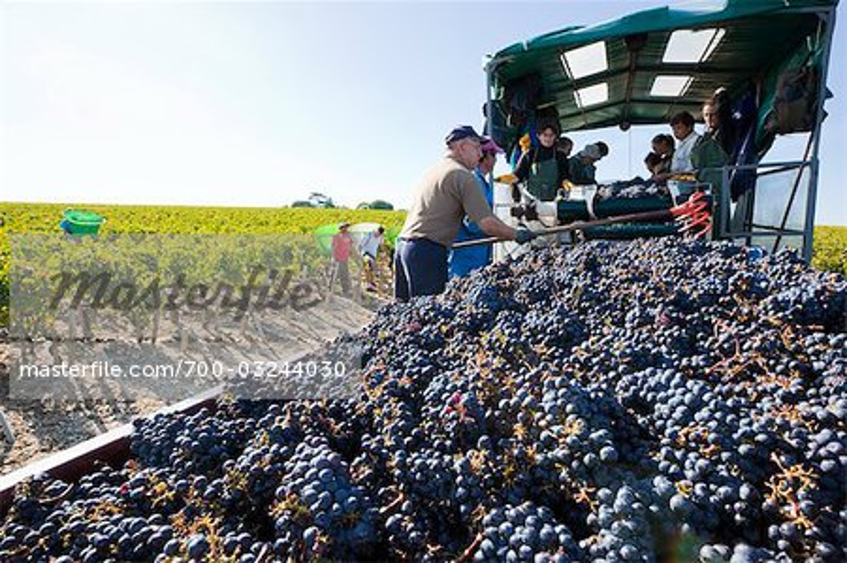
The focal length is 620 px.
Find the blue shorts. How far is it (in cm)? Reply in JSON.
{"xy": [418, 268], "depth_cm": 433.3}
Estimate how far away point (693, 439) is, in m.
1.748
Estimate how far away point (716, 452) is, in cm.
171.2
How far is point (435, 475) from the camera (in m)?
1.825
